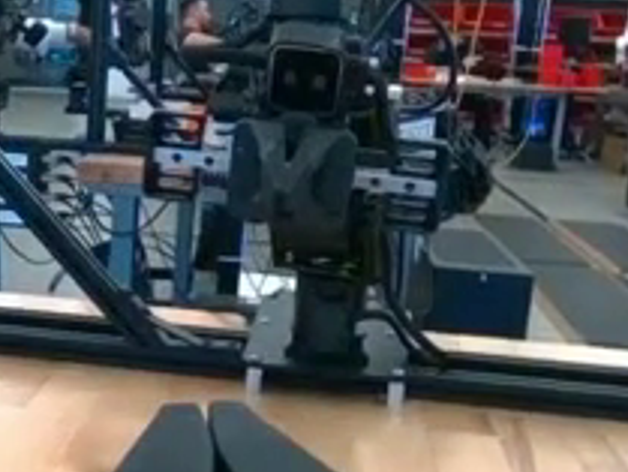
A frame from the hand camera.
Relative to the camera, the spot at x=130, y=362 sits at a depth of 78.2 cm.
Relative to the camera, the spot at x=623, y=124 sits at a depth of 620.6 cm.
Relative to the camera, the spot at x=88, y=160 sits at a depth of 210.6 cm.
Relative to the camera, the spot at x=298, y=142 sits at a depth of 66.5 cm.
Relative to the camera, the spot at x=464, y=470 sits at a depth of 65.0 cm.
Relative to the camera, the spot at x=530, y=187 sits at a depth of 615.4 cm.
